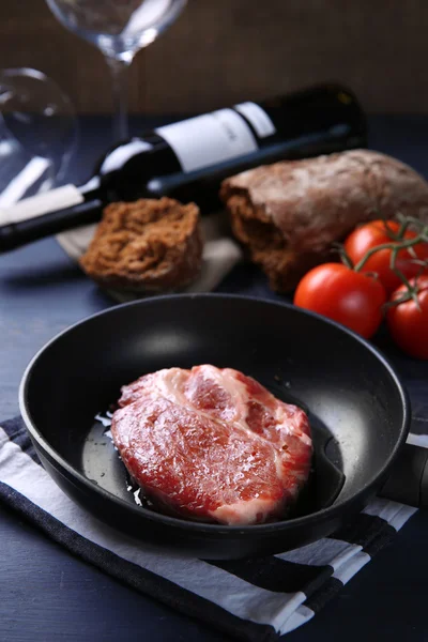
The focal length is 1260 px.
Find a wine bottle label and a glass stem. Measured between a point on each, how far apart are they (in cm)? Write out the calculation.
Wine bottle label: pixel (209, 139), depth ≈ 111.6 cm
Glass stem: pixel (119, 96), depth ≈ 123.1 cm
Offset in the image plane ≈ 10.6 cm
Depth offset = 123.1 - 111.6 = 11.5 cm
Distance = √(offset in the image plane² + depth offset²) = √(10.6² + 11.5²) = 15.6 cm
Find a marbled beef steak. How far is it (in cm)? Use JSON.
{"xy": [212, 444], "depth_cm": 81.0}
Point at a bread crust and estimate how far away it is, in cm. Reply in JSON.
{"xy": [146, 246], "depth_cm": 103.9}
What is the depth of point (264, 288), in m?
1.091
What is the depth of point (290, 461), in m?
0.808
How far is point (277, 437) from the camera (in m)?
0.829
